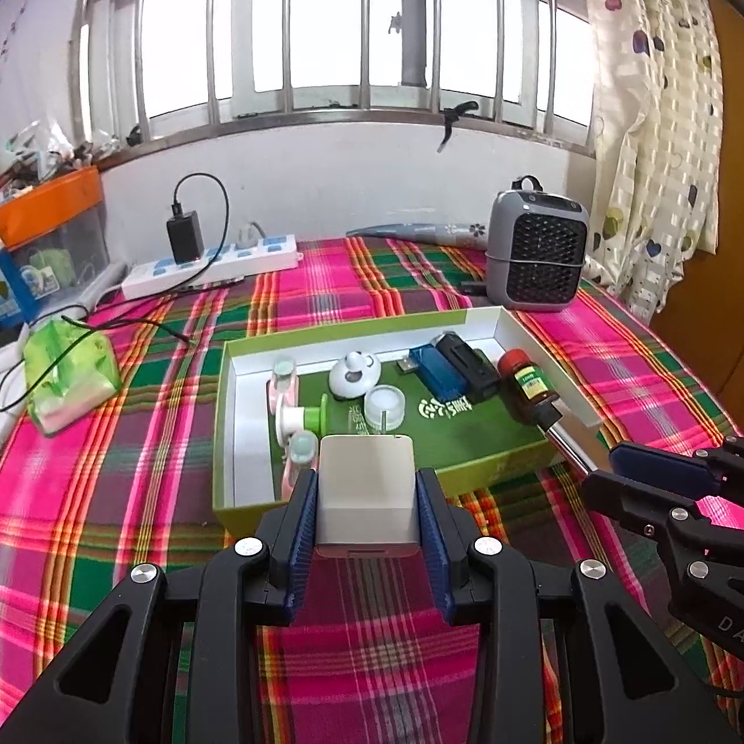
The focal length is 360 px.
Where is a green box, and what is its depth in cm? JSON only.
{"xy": [485, 464], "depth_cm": 18.0}
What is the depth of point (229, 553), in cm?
7.4
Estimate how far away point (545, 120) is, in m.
0.537
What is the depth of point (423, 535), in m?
0.099
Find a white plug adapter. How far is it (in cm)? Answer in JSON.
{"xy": [366, 489], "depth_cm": 10.8}
